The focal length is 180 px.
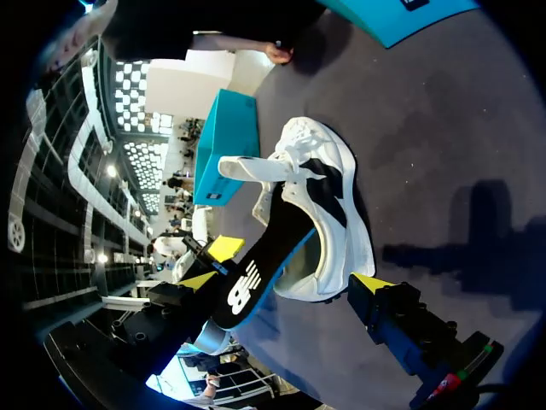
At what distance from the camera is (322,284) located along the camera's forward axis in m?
0.171

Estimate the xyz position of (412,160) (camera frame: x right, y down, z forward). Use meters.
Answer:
(0.152, -0.059, 0.169)

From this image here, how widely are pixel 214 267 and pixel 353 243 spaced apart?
18.1 cm

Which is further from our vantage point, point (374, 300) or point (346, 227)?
point (346, 227)

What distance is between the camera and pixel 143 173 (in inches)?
225.80

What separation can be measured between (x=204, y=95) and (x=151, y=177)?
13.600 feet

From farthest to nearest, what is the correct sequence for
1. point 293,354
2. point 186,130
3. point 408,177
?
point 186,130
point 293,354
point 408,177

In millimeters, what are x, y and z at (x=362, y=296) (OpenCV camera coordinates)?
(43, 49, 85)

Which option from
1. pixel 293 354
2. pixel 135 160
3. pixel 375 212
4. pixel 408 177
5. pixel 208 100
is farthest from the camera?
pixel 135 160

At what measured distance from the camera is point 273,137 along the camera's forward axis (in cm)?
43.6

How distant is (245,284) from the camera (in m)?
0.143

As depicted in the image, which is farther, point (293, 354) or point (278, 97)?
point (278, 97)

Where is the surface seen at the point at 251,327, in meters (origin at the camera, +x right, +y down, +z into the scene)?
(-0.118, 0.411, 0.523)

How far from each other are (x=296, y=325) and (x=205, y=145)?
2.669 feet

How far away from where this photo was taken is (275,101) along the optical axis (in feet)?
1.429

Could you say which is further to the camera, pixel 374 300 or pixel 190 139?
pixel 190 139

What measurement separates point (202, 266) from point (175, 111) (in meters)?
6.668

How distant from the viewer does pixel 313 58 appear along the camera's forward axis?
1.009ft

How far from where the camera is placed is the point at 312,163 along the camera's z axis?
227 millimetres

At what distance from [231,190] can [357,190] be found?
1.603 ft

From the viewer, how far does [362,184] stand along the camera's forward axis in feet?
0.758

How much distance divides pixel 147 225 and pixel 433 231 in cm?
851.2

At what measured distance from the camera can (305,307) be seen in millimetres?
311
